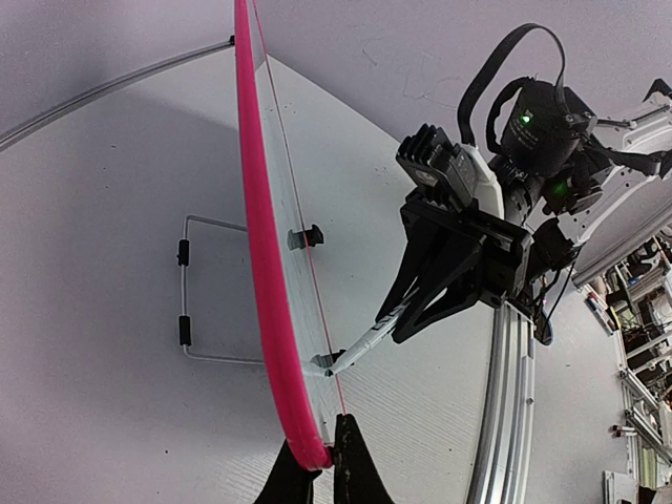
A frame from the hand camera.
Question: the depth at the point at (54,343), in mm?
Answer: 241 millimeters.

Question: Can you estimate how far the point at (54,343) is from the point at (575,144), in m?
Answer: 0.45 meters.

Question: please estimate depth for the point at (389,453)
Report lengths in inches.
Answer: 13 inches.

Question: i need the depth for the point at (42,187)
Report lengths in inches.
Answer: 12 inches.

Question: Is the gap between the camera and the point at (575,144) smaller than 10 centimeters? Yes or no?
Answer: No.

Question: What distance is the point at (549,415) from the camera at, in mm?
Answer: 465 millimeters.

